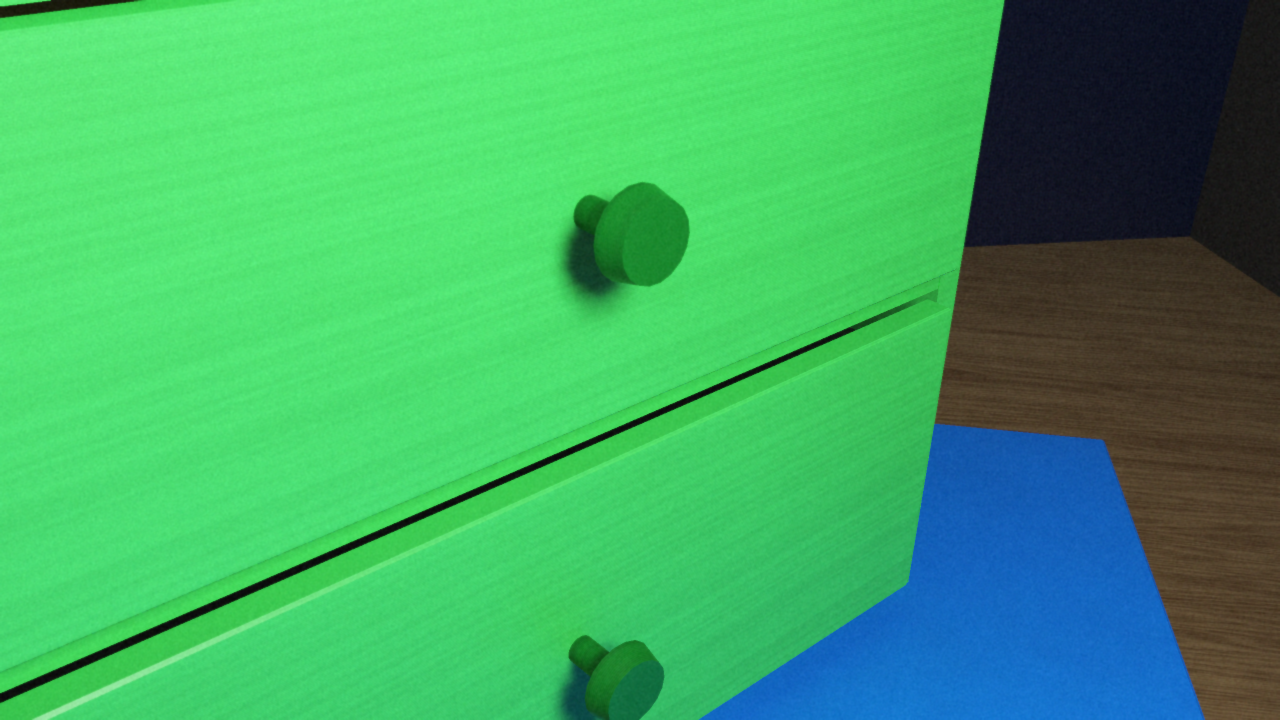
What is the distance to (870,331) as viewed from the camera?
486 millimetres

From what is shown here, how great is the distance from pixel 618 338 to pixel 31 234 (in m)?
0.17

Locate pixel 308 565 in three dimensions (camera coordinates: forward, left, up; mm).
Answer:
(566, 146, -91)

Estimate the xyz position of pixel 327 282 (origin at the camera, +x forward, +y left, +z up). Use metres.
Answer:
(0.302, 0.074, 0.018)

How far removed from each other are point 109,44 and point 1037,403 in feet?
7.83

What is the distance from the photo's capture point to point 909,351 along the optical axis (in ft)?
1.63

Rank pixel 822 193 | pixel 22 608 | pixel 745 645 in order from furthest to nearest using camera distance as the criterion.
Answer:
pixel 745 645 > pixel 822 193 > pixel 22 608

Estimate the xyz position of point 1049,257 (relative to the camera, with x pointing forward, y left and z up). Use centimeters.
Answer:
(311.3, -99.4, 24.9)

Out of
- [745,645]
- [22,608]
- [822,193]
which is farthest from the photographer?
[745,645]

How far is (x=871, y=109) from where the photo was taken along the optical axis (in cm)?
42.3

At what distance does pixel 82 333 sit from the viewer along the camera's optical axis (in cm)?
26.6

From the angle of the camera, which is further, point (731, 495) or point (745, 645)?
point (745, 645)

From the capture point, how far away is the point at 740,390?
441 millimetres

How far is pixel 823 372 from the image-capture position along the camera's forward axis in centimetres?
46.1

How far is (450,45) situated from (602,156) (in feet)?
0.20

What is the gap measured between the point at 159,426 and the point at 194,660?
67 mm

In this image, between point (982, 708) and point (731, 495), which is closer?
point (731, 495)

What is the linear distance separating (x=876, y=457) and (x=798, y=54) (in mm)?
186

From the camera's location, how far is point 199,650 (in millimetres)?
317

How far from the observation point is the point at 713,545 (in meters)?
0.45

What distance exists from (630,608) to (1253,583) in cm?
183.7

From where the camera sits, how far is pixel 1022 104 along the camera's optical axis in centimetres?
300.2

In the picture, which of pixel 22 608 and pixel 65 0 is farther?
pixel 65 0
